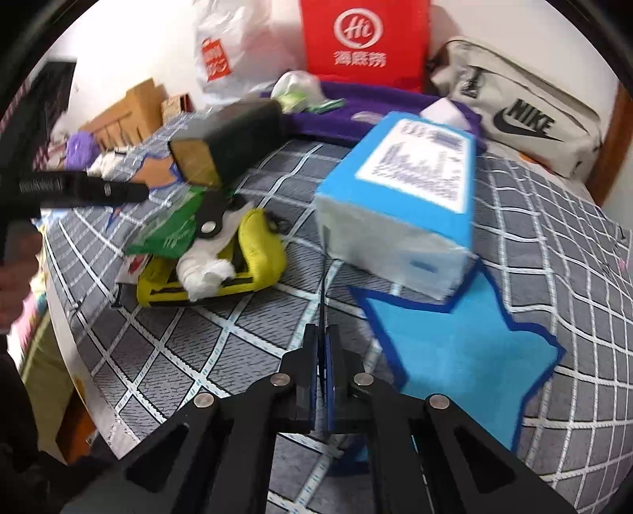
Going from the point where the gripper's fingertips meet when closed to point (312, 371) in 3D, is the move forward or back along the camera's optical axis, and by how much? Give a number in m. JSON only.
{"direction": "back", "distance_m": 0.045}

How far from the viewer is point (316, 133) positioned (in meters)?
0.256

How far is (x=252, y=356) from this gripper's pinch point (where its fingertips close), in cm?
4.4

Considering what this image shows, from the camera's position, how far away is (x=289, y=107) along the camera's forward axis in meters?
0.290

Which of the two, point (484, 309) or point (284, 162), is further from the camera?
point (284, 162)

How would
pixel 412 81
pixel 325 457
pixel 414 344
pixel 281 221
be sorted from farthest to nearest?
pixel 412 81 > pixel 281 221 > pixel 414 344 > pixel 325 457

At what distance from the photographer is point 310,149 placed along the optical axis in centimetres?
25.8

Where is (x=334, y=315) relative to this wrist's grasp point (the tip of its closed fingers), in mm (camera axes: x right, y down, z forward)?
(6, -9, 11)

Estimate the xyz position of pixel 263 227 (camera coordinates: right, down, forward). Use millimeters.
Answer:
(-39, -28, 157)

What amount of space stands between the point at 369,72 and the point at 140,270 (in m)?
0.457

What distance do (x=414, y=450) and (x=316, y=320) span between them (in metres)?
0.099

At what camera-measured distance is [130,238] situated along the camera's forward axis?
19.7cm

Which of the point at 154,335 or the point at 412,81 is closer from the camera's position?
the point at 154,335

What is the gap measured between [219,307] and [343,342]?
83 mm

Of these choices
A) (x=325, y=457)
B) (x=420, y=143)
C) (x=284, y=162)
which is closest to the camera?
(x=325, y=457)

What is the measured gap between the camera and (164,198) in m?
0.233

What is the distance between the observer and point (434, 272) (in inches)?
4.99

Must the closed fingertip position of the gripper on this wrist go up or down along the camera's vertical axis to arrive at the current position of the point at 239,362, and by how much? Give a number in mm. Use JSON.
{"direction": "down", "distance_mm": 18}

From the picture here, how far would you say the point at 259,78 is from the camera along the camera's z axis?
362 mm

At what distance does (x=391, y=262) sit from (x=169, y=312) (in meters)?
0.155

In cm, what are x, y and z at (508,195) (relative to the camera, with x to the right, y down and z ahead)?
(20.2, -8.0, 19.7)

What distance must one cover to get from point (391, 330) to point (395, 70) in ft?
1.406

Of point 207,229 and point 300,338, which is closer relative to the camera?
point 300,338

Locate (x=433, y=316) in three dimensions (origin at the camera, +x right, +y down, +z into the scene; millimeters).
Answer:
(68, 29, 135)

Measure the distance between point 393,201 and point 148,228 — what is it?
17.7cm

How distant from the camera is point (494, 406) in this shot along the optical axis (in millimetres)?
95

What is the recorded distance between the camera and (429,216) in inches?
4.38
